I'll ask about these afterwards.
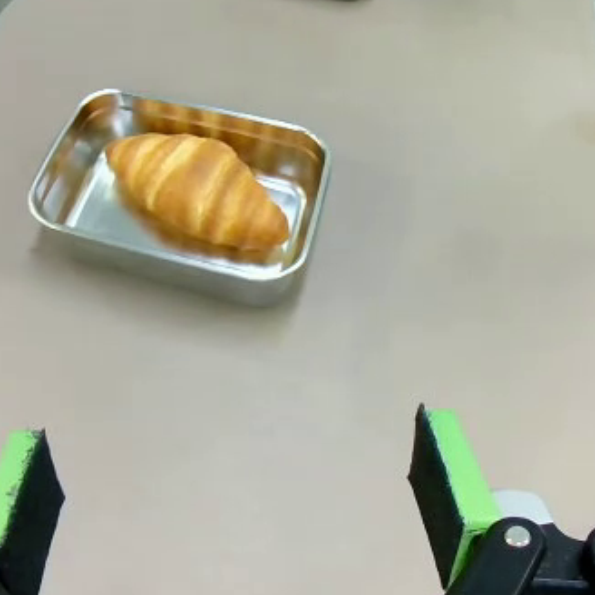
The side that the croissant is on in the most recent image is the left.
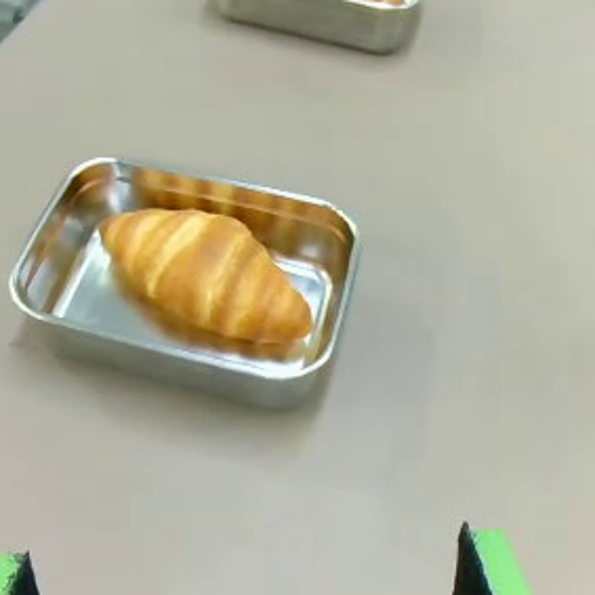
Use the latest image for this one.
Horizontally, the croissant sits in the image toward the left.
